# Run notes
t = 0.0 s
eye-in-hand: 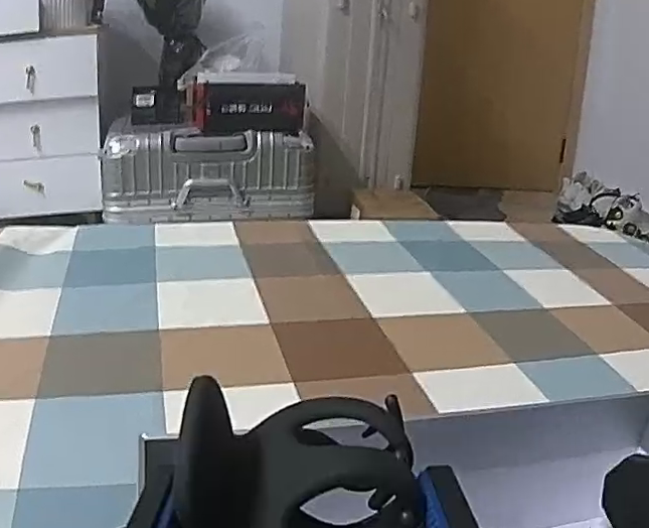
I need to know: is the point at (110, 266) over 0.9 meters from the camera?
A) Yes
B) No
B) No
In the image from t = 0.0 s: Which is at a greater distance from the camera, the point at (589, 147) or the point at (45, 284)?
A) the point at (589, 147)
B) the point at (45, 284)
A) the point at (589, 147)
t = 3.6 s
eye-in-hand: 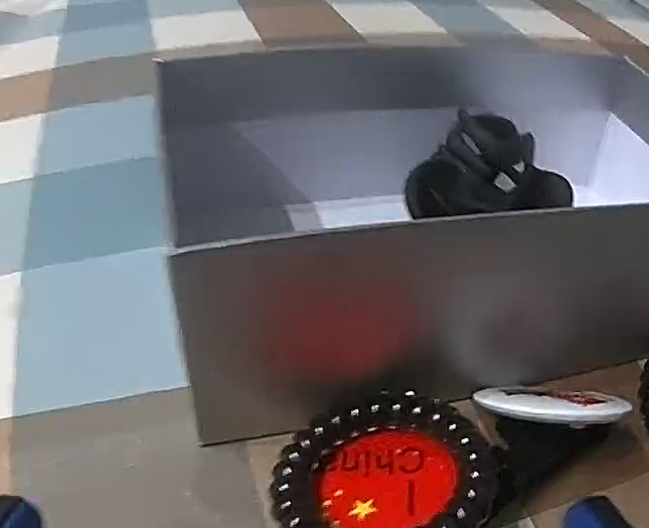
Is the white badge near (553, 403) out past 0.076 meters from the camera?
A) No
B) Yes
B) Yes
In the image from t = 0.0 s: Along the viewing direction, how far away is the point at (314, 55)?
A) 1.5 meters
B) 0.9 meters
A) 1.5 meters
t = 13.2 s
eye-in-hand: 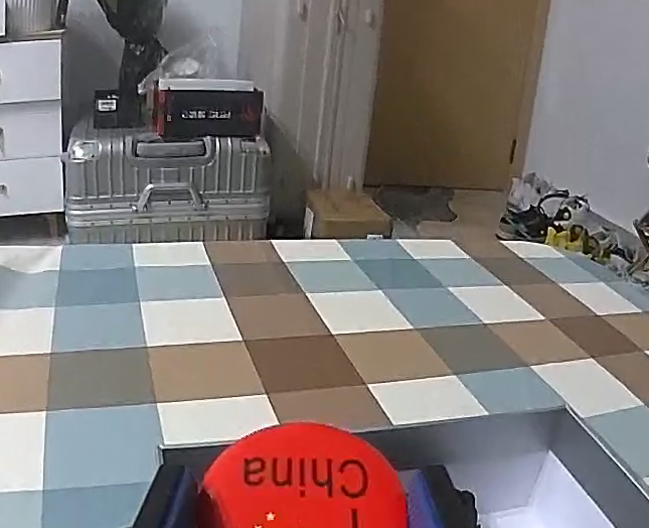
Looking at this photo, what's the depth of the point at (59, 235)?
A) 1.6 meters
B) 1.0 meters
A) 1.6 meters
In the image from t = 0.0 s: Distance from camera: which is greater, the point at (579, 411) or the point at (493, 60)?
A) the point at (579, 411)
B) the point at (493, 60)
B) the point at (493, 60)
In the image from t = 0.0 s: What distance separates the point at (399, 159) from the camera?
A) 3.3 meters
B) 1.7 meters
B) 1.7 meters
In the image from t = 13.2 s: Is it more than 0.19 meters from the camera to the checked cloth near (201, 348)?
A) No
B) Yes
B) Yes
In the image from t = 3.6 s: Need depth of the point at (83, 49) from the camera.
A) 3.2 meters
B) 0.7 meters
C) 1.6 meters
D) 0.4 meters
D) 0.4 meters
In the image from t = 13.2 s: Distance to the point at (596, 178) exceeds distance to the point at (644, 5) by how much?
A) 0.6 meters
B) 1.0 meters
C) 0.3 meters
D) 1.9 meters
C) 0.3 meters
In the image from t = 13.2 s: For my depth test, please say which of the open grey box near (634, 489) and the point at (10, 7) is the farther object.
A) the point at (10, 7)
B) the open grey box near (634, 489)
A) the point at (10, 7)
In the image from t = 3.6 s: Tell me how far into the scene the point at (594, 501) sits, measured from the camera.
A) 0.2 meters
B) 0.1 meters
B) 0.1 meters
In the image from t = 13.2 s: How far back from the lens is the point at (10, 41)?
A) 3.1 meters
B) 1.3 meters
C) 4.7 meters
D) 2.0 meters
B) 1.3 meters
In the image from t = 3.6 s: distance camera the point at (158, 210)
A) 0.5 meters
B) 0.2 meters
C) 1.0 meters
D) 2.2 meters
B) 0.2 meters
